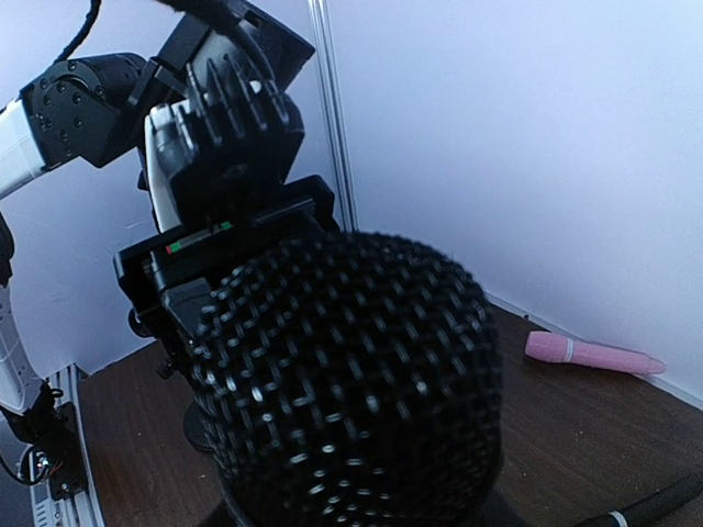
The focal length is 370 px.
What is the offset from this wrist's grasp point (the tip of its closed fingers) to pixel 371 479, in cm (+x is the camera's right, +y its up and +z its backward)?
(0.1, 2.1, 4.2)

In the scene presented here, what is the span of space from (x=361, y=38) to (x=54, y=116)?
2.082ft

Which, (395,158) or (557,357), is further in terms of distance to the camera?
(395,158)

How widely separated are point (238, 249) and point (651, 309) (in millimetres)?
550

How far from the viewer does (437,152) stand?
0.634 meters

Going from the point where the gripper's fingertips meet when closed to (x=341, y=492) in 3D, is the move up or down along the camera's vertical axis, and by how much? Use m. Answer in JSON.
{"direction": "up", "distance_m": 0.018}

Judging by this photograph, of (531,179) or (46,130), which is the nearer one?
(46,130)

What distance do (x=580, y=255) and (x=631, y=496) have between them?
1.142ft

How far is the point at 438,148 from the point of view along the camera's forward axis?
62.7cm

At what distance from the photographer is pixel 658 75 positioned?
0.978 ft

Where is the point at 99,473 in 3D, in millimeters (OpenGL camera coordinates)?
(-378, -312, -393)

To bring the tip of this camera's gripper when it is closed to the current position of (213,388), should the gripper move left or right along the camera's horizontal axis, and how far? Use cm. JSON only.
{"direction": "left", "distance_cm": 2.5}

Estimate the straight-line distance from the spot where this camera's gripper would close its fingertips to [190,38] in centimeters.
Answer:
20.0

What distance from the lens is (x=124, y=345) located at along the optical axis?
66.3 cm

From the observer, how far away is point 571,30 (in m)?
0.357

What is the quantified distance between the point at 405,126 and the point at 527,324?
0.417 m

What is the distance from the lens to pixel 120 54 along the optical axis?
7.24 inches

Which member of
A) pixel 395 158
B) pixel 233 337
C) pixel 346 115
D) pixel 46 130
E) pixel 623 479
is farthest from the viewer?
pixel 346 115

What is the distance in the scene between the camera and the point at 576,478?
339mm

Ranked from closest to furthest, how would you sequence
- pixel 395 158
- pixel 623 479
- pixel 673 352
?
pixel 623 479 → pixel 673 352 → pixel 395 158

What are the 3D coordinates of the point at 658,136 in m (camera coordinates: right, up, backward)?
(0.366, 0.151, -0.331)

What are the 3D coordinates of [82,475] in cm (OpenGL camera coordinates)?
(-40.0, -31.4, -37.8)

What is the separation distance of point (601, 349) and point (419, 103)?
506 millimetres

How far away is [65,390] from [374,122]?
0.821 m

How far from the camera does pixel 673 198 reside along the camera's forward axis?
343 mm

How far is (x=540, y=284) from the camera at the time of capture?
571 mm

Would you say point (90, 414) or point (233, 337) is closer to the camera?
point (233, 337)
